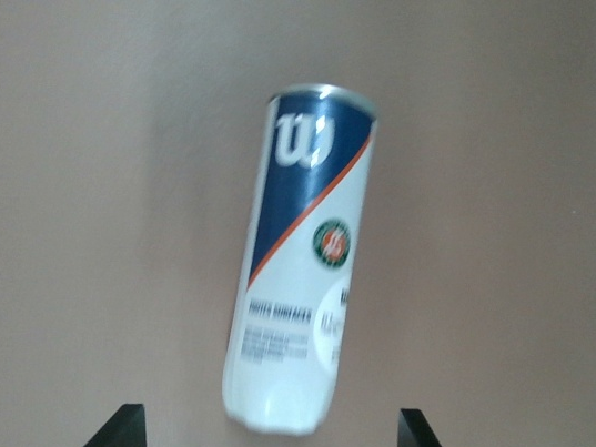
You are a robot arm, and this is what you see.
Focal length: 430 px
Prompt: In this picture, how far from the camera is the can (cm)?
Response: 25.8 cm.

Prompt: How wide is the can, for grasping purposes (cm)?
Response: 6.9 cm.

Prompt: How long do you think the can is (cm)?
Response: 21.4 cm.

